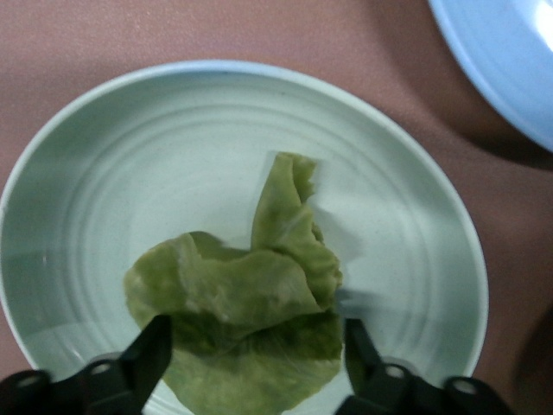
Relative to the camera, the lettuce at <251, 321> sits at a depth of 131 millimetres.
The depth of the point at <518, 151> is 124 millimetres.
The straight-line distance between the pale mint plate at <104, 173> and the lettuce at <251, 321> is 82 millimetres.
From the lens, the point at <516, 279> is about 141 millimetres away.
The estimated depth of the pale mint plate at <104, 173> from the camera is 132 millimetres.
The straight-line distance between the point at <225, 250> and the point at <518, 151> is 119 millimetres.
